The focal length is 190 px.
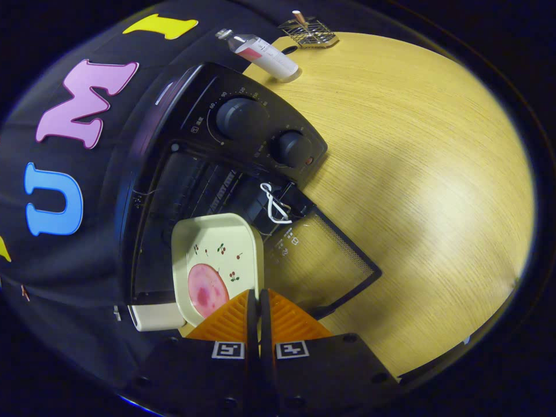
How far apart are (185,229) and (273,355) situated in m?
0.19

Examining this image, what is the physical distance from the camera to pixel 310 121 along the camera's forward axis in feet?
0.85

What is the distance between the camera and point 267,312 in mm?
104

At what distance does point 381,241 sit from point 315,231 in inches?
3.23

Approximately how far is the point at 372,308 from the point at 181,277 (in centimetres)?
23.9

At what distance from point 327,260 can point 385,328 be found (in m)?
0.13

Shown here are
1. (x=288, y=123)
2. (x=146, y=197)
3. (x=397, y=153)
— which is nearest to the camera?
(x=146, y=197)

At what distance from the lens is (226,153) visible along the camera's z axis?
13.4 centimetres

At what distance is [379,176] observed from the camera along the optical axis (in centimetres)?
19.2

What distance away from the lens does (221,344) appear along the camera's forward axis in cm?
6.0

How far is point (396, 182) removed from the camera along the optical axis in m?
0.18

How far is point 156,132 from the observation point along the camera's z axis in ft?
0.30

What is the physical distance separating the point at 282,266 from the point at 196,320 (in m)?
0.14

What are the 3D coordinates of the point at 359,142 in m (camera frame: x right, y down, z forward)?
(0.104, -0.095, 0.210)

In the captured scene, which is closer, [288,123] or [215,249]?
[288,123]

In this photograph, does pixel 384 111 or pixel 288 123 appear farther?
pixel 384 111

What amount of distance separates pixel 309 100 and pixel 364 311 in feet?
1.16

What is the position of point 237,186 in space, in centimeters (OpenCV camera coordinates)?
(-5.8, -3.7, 26.9)

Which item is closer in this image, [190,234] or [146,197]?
[146,197]

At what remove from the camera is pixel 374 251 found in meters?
0.18

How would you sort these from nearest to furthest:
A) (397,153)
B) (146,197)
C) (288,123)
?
(146,197)
(288,123)
(397,153)

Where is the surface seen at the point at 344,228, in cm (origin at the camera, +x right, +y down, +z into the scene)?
(7.8, 2.6, 20.9)

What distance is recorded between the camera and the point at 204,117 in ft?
0.34
